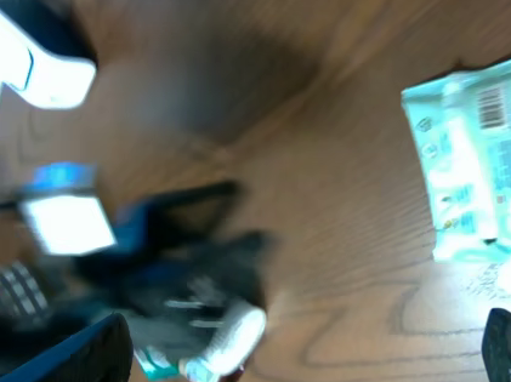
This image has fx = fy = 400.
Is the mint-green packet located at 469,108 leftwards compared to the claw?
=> Nope.
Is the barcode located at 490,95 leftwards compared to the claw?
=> Nope.
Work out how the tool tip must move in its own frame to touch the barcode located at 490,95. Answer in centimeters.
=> Right 12.3 cm, up 2.9 cm, forward 18.9 cm.
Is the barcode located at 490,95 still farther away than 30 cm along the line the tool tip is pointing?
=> Nope.
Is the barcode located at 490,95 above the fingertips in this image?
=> Yep.
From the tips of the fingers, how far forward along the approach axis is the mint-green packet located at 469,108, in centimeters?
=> 19.2 cm.
